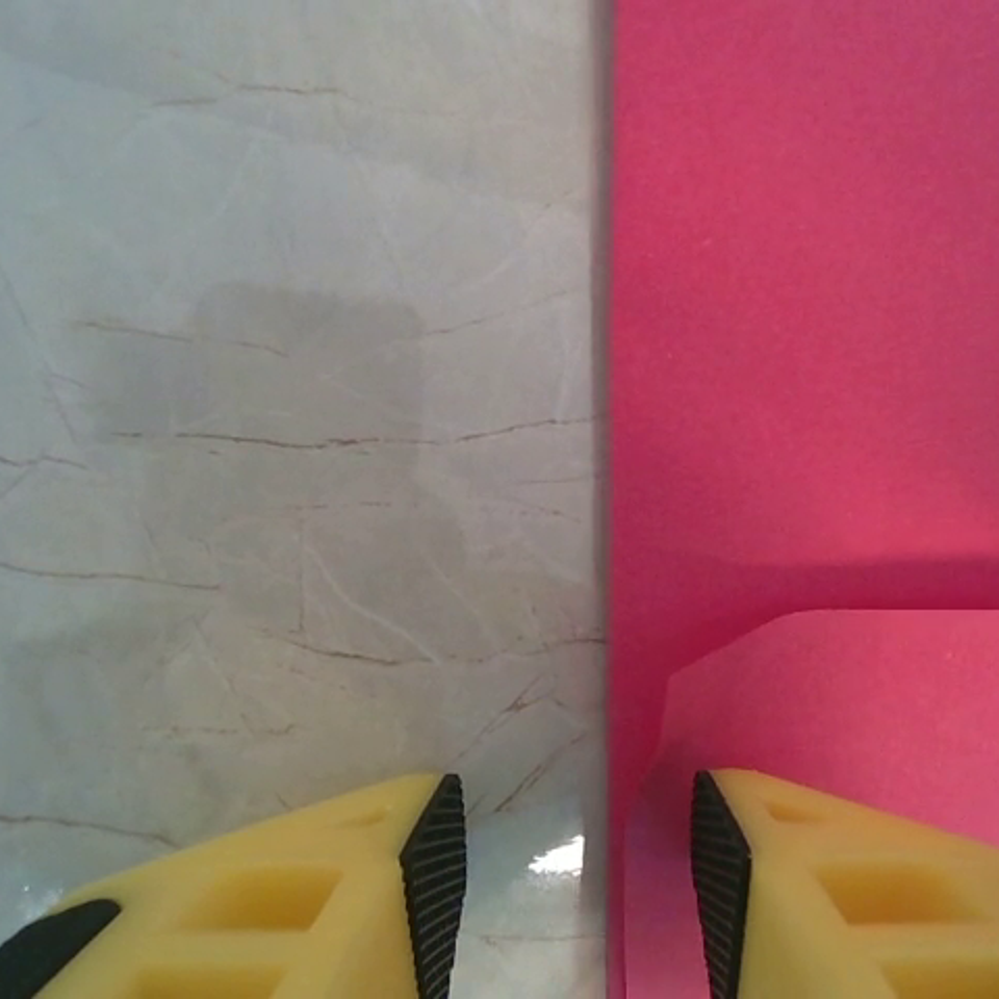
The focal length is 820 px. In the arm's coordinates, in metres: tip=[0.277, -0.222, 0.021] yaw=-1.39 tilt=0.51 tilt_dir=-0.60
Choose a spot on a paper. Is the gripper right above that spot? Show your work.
Paper: at (914, 334)
Where the gripper would land: (558, 791)
Gap right in the picture: about 0.045 m
Gap up in the picture: about 0.055 m
Picture right, in the arm's axes = (cos(yaw), sin(yaw)) = (cos(-1.39), sin(-1.39)) = (0.180, -0.984)
Picture up, in the arm's axes = (-sin(yaw), cos(yaw)) = (0.984, 0.180)
Move = gap right * picture right + gap up * picture up = 0.045 * (0.180, -0.984) + 0.055 * (0.984, 0.180) = (0.062, -0.034) m
Goal = tip + move = (0.277, -0.222) + (0.062, -0.034) = (0.339, -0.256) m
Distance to move = sqrt(0.062^2 + (-0.034)^2) = 0.071 m
Lined up (within 0.02 m)? 0.071 >= 0.02, so no
